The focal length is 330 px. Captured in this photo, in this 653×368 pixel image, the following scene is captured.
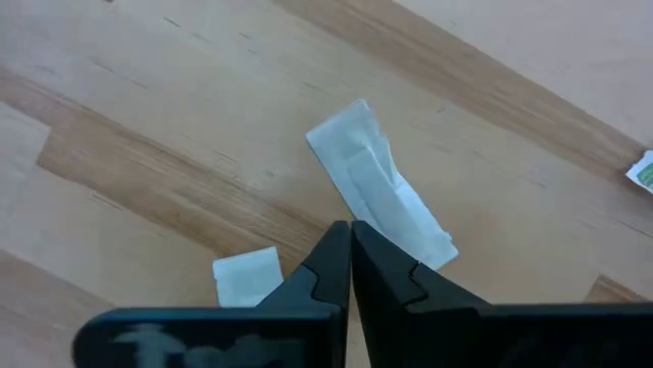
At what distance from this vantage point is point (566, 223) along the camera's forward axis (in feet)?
0.350

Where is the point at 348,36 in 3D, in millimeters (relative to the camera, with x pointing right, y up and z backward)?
(7, 44, -101)

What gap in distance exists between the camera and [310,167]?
0.340 ft

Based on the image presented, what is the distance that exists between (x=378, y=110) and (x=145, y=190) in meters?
0.076

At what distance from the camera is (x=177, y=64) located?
0.100m

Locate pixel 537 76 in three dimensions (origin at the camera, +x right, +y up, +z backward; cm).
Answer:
(6.6, 3.3, -10.3)

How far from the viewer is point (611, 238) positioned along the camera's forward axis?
107 millimetres

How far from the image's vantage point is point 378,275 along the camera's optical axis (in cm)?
7.5

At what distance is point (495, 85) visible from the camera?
10.3 cm

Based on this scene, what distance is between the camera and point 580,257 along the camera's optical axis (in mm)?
108

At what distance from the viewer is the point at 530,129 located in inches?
4.09

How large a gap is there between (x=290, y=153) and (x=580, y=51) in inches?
3.74

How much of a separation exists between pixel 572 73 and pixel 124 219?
14.7 cm

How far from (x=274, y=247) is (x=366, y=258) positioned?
3.4cm

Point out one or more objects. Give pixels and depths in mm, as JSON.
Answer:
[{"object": "pale strip", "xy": [380, 186], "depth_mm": 104}]
